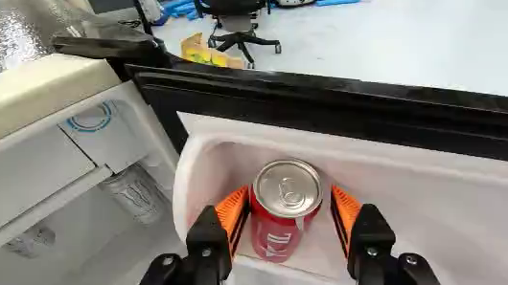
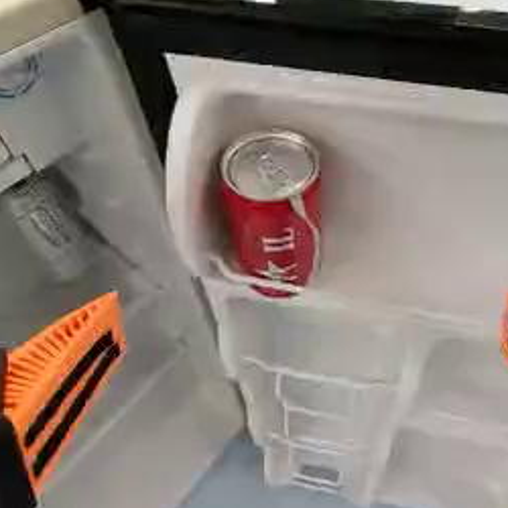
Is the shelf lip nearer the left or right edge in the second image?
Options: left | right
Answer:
right
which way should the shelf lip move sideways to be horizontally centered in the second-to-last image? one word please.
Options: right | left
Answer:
right
